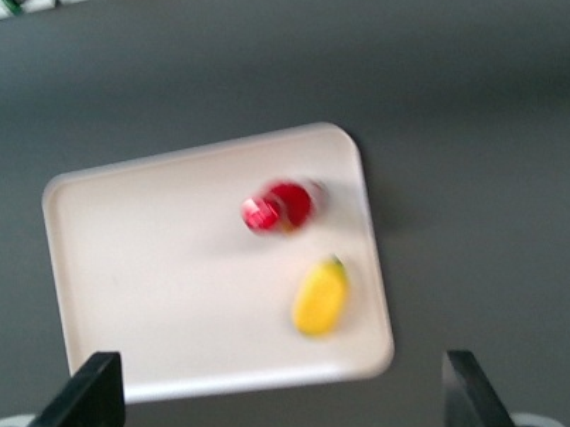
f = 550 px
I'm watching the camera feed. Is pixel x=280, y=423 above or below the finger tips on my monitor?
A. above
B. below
B.

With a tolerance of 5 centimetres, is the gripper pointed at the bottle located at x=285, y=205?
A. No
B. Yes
B.

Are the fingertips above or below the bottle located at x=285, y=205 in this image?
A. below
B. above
A.

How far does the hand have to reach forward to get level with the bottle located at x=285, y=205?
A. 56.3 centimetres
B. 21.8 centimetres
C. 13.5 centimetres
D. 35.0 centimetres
D.

